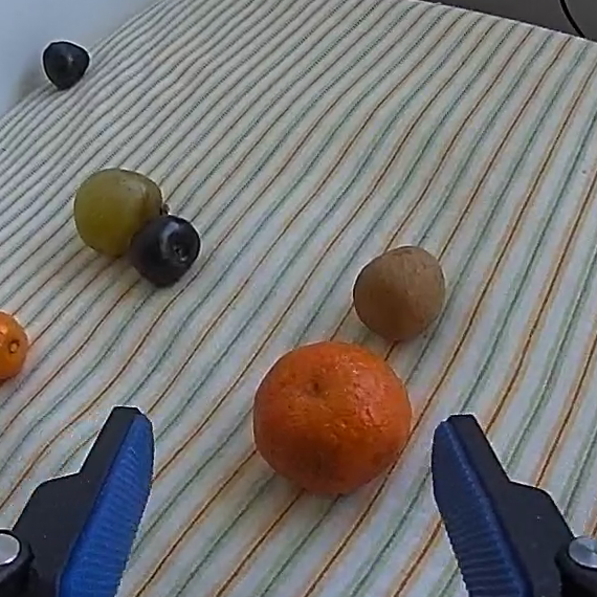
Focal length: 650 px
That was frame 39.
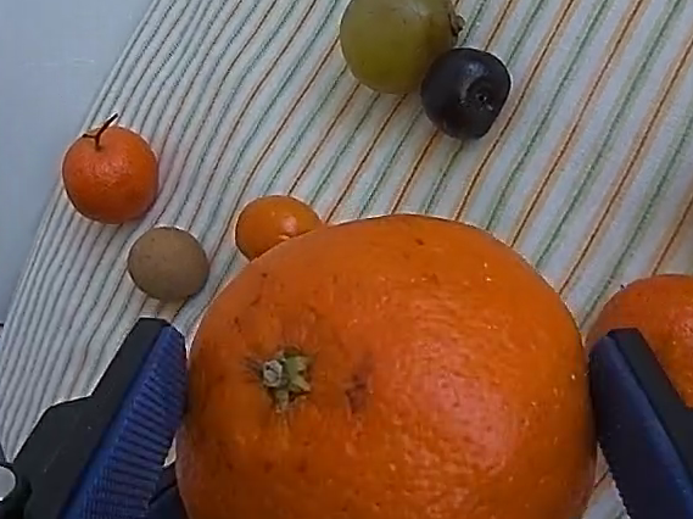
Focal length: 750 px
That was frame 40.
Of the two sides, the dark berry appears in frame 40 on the right.
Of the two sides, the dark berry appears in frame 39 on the left.
